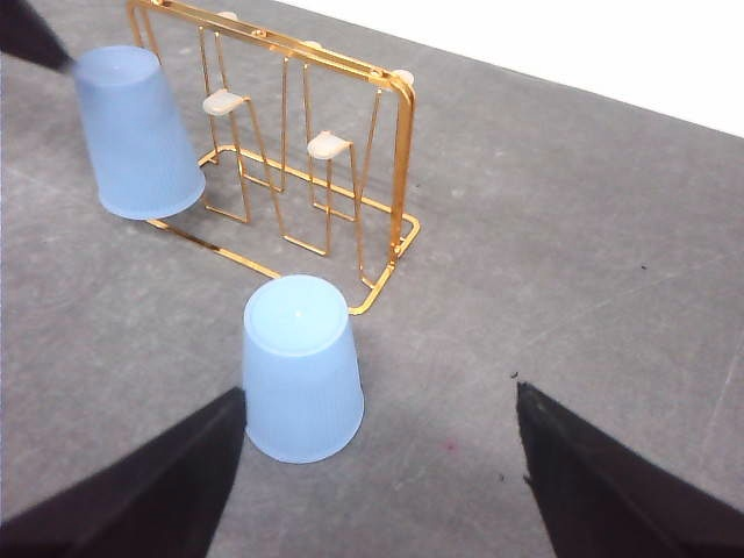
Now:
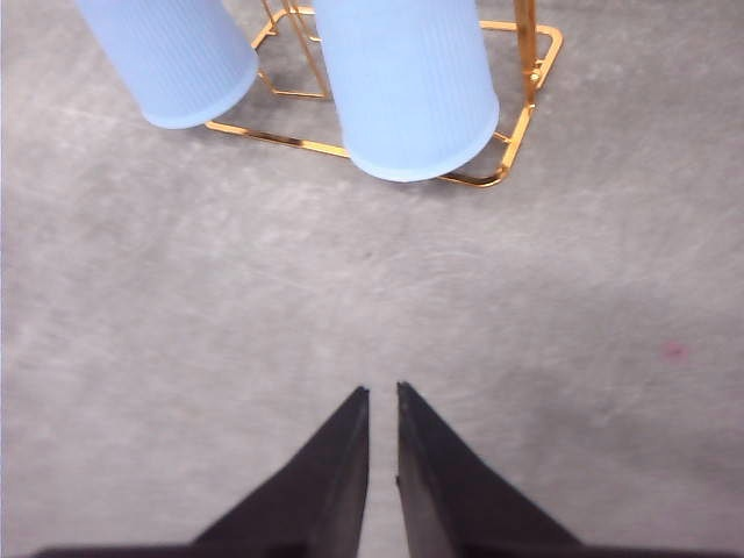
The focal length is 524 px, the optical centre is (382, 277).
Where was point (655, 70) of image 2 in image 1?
[470, 264]
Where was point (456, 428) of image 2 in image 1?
[299, 481]
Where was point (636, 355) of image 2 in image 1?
[426, 445]
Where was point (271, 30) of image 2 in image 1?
[212, 158]
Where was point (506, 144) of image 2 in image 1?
[371, 289]
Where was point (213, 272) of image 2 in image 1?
[125, 336]
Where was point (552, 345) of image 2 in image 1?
[376, 432]
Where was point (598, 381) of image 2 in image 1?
[400, 460]
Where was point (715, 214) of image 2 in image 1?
[488, 363]
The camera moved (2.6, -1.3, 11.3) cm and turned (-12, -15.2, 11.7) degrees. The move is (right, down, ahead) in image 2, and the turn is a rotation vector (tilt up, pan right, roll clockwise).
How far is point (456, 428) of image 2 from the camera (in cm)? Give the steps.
In image 1: (299, 481)
Lens distortion: small
Without the rotation = (299, 481) rotated by (12, 15.2, -11.7) degrees = (469, 361)
Disparity in y = 361 - 428 = -67 px
Pixels from centre = 361 - 277 = 84 px
Depth = (focal length × move down - pixels from centre × move ahead) / disparity = (524 × (-1.3) - 84 × 11.3) / (-67) = (-681.2 - 949.2) / (-67) = -1630.4 / (-67) = 24.3 cm
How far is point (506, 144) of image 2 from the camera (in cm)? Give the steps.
In image 1: (371, 289)
Lens distortion: small
Without the rotation = (371, 289) rotated by (12, 15.2, -11.7) degrees = (504, 164)
Disparity in y = 164 - 144 = 20 px
Pixels from centre = 164 - 277 = -113 px
Depth = (focal length × move down - pixels from centre × move ahead) / disparity = (524 × (-1.3) - (-113) × 11.3) / 20 = (-681.2 - (-1276.9)) / 20 = 595.7 / 20 = 29.8 cm
